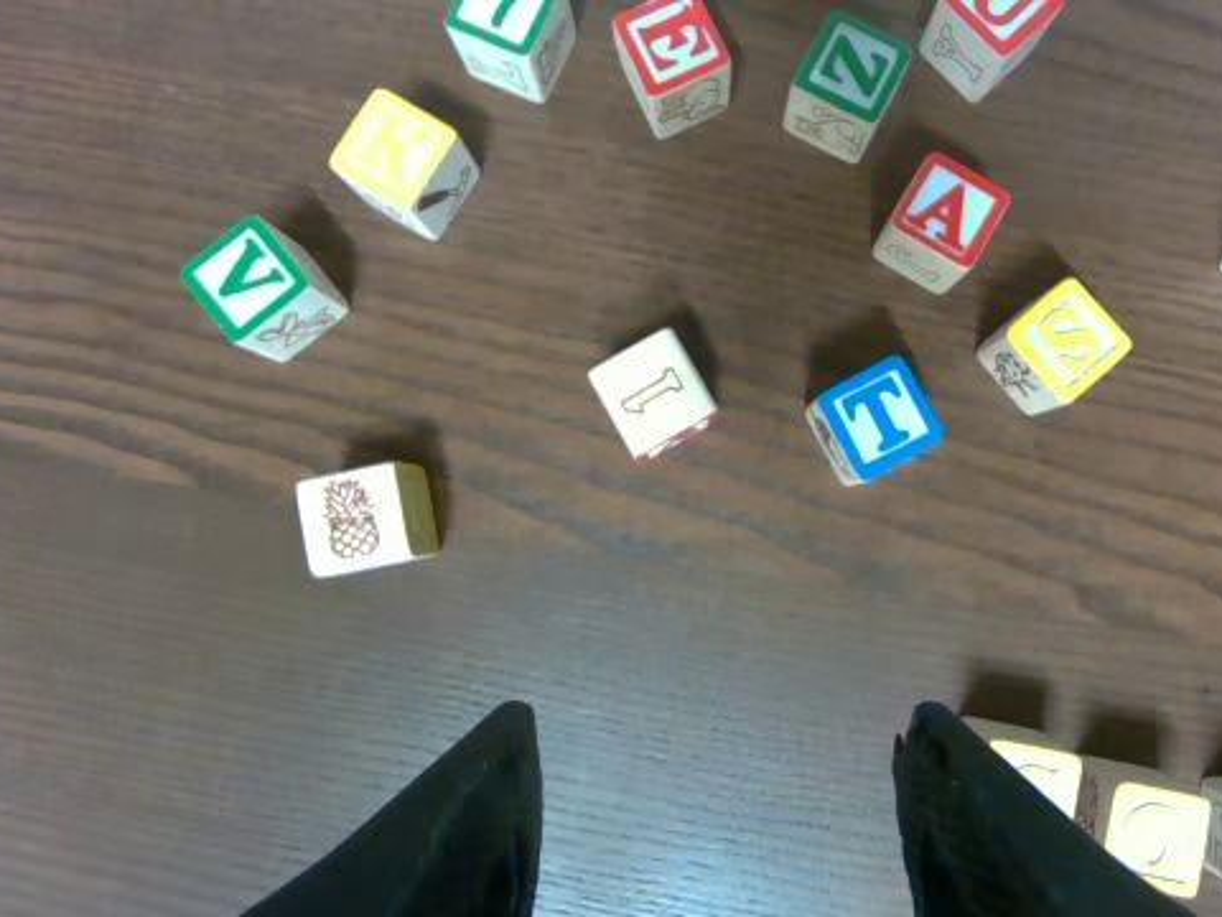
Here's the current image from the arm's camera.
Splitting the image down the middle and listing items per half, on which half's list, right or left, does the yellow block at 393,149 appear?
left
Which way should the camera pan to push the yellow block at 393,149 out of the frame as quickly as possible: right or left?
right
